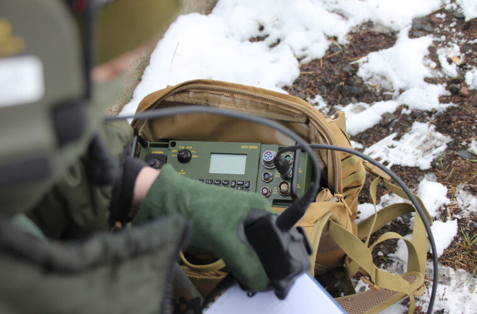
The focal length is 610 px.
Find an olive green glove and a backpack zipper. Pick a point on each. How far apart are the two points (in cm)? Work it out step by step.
Olive green glove: at (210, 220), depth ≈ 85.6 cm
Backpack zipper: at (263, 98), depth ≈ 109.7 cm
Difference in the image plane ≈ 21.2 cm
Depth difference = 109.7 − 85.6 = 24.1 cm
Straight-line distance = √(difference in the image plane² + depth difference²) = √(21.2² + 24.1²) = 32.1 cm
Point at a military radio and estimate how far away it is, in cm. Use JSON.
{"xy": [234, 166], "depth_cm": 112.2}
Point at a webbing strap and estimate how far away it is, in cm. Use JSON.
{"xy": [417, 227], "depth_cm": 105.5}
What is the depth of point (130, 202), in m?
0.88
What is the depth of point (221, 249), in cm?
86.1
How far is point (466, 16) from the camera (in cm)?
138.4
